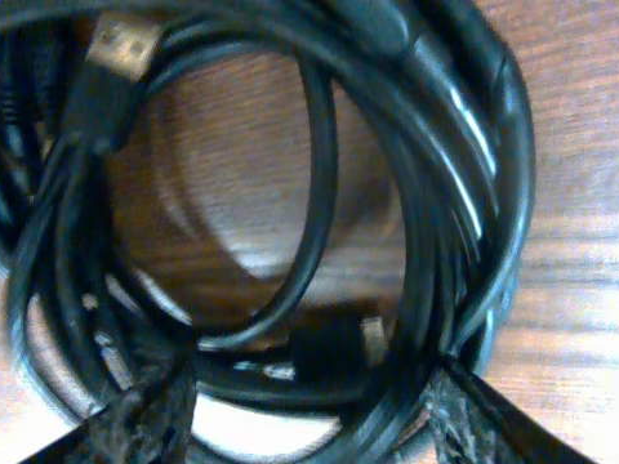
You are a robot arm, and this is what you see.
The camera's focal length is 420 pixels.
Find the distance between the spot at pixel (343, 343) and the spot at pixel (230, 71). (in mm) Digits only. 76
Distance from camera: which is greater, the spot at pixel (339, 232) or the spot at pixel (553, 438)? spot at pixel (339, 232)
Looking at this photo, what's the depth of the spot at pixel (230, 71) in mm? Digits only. 107
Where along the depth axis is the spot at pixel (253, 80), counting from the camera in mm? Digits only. 106
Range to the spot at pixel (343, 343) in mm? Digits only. 108
